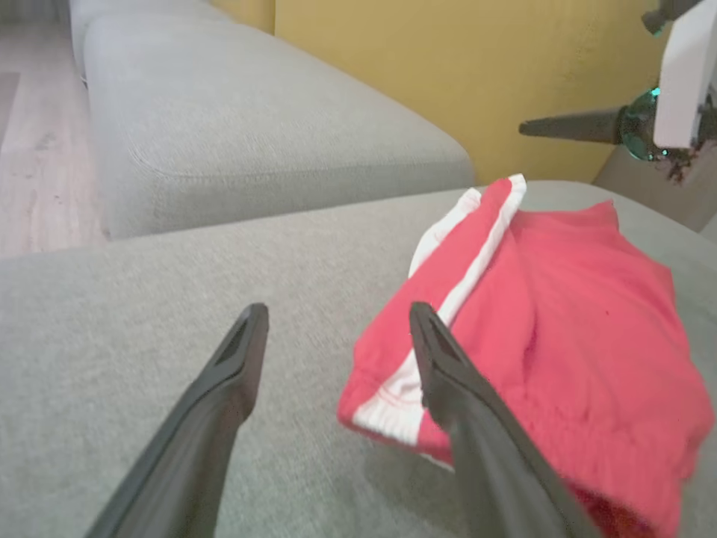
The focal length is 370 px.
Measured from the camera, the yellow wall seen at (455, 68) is 0.718 meters away.
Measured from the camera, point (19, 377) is 0.138 meters away.
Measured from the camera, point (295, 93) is 0.621 meters away.
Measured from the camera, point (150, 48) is 0.703 meters away.
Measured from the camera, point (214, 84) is 0.571 meters away.
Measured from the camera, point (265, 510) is 0.119 meters away.
